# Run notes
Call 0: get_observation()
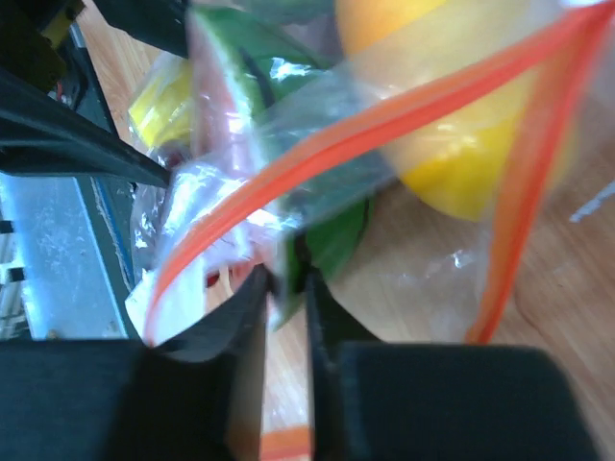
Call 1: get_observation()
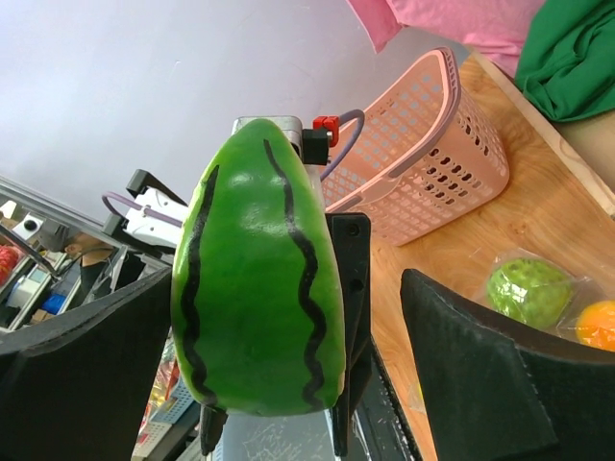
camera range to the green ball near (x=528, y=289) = 37 centimetres
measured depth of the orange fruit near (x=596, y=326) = 32 centimetres
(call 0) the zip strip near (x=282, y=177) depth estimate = 11 centimetres
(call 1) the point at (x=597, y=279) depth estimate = 38 centimetres
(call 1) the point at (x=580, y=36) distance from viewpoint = 50 centimetres
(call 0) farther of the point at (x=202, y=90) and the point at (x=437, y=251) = the point at (x=437, y=251)
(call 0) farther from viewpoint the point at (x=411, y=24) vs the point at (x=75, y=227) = the point at (x=75, y=227)
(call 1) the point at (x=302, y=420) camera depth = 66 centimetres
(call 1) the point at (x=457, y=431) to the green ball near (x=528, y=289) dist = 33 centimetres
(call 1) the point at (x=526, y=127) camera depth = 56 centimetres
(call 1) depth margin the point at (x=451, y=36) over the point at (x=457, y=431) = 52 centimetres
